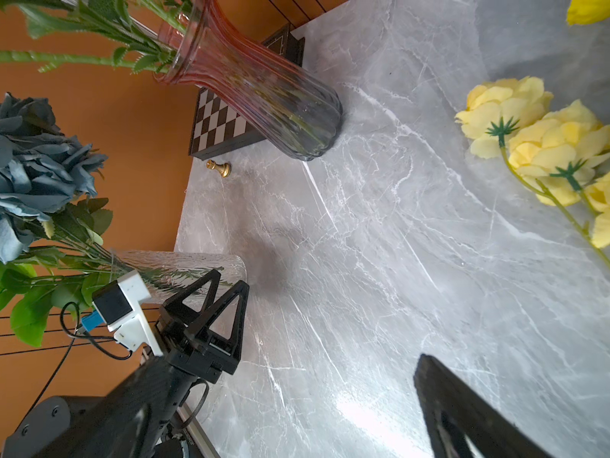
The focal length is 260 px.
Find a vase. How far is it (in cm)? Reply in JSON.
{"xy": [290, 105], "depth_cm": 30.8}
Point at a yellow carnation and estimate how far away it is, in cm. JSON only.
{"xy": [506, 99], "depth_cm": 20.0}
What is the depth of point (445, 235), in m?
0.247
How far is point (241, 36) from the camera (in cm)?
25.8
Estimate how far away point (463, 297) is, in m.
0.229
